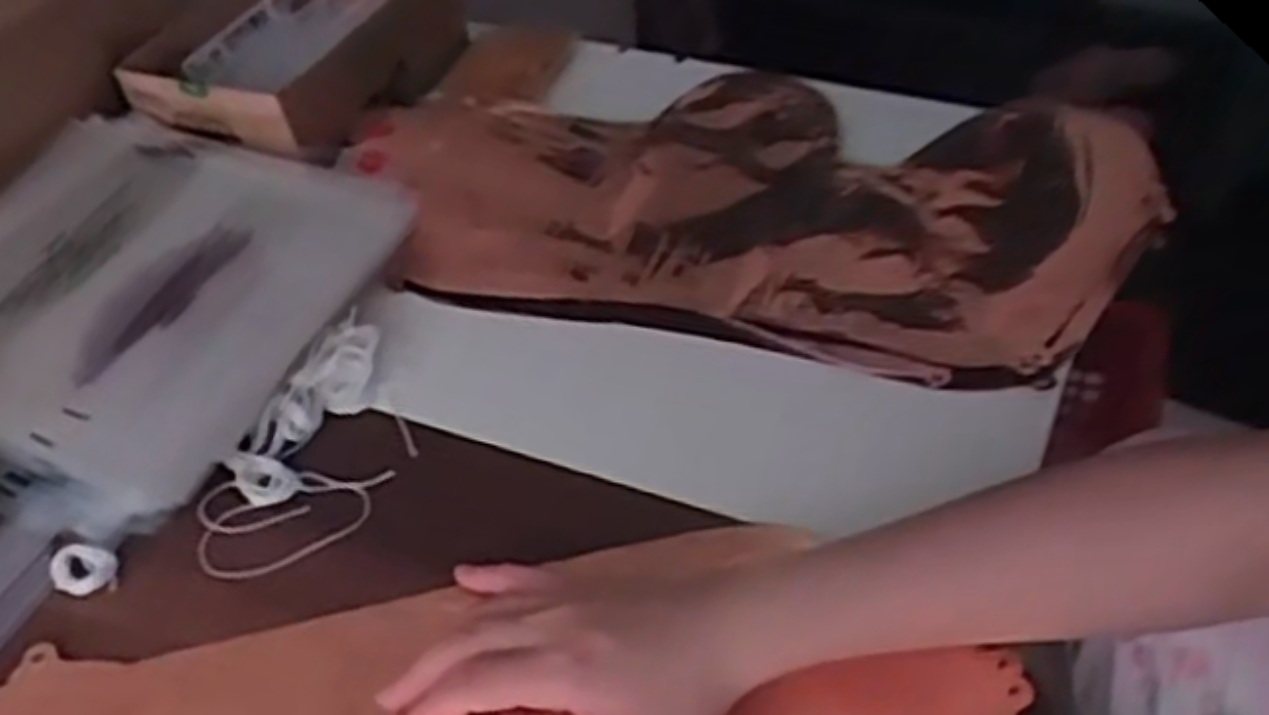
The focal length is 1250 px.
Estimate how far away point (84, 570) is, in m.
0.551
